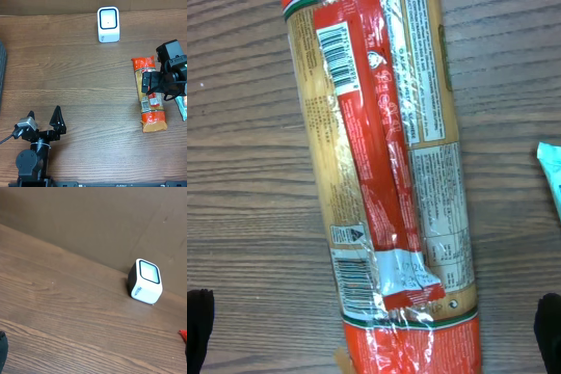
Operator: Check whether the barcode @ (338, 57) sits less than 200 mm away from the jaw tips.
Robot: Yes
